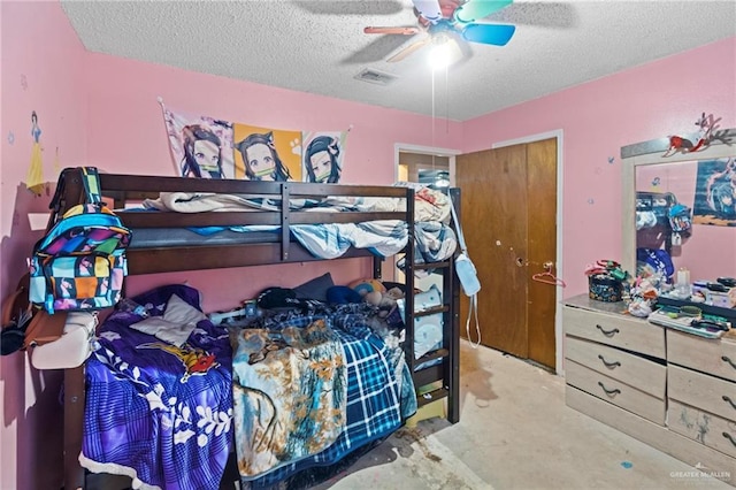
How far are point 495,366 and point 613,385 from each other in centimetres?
102

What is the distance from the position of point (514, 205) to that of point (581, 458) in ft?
6.65

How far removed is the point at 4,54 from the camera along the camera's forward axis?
117cm

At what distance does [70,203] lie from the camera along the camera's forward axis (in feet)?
4.10

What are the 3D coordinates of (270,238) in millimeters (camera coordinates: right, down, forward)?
(-438, -29, 1636)

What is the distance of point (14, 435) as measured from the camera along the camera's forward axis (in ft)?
4.05

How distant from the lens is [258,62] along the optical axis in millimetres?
2393

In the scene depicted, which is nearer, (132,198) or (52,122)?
(52,122)

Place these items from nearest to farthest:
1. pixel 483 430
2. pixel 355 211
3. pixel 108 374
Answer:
pixel 108 374
pixel 355 211
pixel 483 430

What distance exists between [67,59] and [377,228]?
1.81 metres

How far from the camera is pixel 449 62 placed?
7.80 feet

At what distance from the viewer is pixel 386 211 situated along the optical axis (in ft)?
6.68

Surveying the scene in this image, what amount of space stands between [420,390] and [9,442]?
196 centimetres

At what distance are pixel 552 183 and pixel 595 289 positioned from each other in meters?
0.96

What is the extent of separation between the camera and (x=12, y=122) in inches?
47.9

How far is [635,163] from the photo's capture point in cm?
253

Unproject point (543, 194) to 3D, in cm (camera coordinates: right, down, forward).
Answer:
(151, -43, 312)

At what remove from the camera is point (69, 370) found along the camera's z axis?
1258 mm

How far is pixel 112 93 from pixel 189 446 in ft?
7.04

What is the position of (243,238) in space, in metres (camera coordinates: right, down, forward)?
(-0.54, -0.03, 1.58)

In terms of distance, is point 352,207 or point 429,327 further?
point 429,327

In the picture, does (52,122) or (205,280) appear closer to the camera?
(52,122)

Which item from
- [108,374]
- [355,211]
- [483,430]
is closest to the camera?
[108,374]
